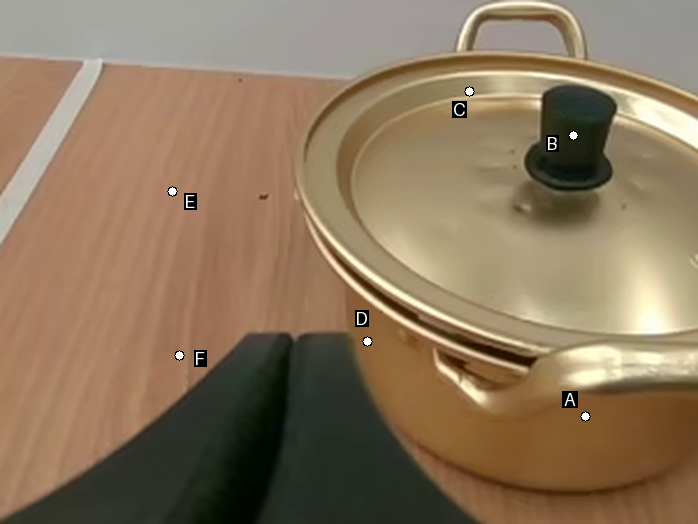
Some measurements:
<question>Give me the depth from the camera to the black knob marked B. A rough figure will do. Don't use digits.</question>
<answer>ten inches</answer>
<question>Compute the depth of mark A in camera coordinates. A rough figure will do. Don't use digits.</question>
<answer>ten inches</answer>
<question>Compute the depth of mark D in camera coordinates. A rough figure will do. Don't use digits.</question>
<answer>eleven inches</answer>
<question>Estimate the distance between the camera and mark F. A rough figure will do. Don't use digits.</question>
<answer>thirteen inches</answer>
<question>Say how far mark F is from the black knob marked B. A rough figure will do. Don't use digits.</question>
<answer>six inches</answer>
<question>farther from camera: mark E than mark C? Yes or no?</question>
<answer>yes</answer>
